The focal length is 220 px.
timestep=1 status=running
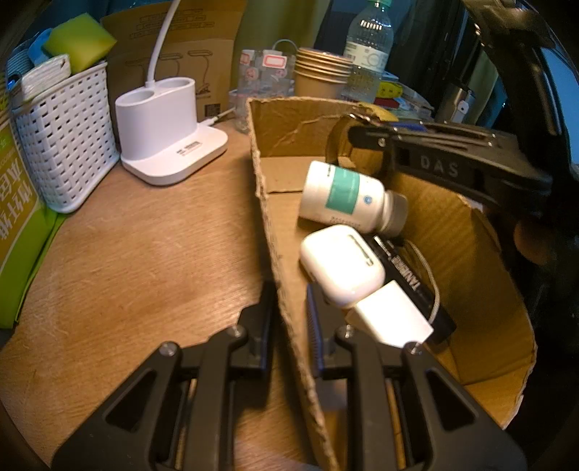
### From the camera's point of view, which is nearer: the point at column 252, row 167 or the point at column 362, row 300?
That's the point at column 362, row 300.

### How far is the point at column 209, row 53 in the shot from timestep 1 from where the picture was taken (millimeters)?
About 185 mm from the camera.

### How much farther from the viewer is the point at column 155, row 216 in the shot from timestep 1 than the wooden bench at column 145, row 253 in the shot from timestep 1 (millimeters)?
The gap is 21 mm.

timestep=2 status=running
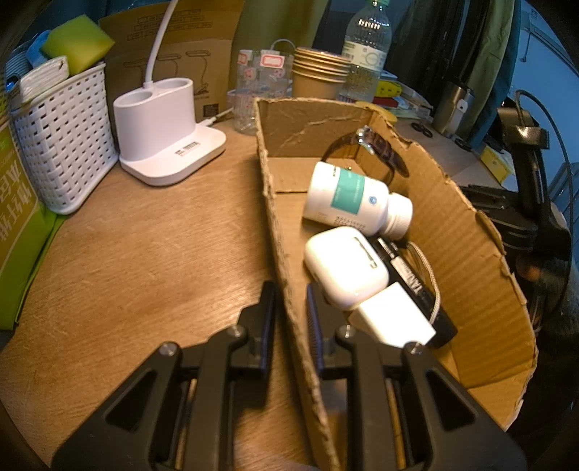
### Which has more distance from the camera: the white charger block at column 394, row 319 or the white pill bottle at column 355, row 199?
It's the white pill bottle.

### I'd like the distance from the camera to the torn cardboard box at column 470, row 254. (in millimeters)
Close to 108 mm.

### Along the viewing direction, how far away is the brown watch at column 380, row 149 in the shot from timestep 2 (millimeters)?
Around 139 mm.

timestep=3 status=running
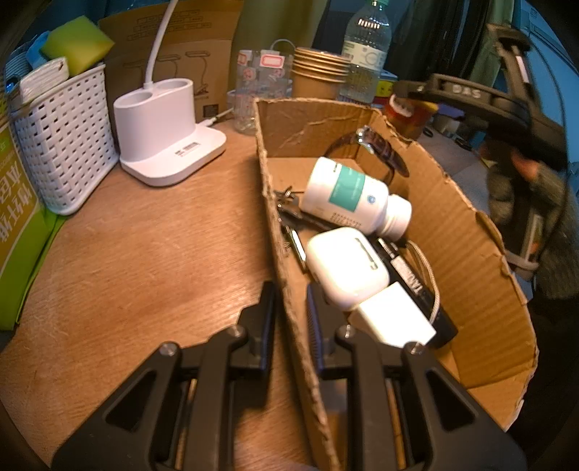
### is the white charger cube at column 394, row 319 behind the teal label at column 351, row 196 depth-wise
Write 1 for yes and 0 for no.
0

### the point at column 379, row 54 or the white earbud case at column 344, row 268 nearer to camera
The white earbud case at column 344, row 268 is closer.

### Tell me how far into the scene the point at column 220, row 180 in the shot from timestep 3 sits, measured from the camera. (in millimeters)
That's 189 mm.

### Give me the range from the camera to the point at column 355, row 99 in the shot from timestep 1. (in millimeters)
Looks like 265 mm.

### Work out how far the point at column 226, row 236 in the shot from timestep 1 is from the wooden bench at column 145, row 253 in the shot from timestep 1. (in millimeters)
Approximately 61 mm.

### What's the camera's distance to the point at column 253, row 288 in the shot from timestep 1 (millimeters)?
Maybe 134 mm.

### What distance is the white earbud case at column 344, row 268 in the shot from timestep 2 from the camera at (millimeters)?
The camera is 123 mm from the white earbud case at column 344, row 268 in the shot from timestep 2.

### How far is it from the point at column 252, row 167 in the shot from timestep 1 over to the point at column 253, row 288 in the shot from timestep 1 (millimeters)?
approx 123 mm

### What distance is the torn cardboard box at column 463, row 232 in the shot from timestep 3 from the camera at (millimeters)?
Somewhere near 113 mm.

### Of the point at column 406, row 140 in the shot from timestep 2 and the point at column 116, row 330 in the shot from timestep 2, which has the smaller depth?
The point at column 116, row 330 in the shot from timestep 2.

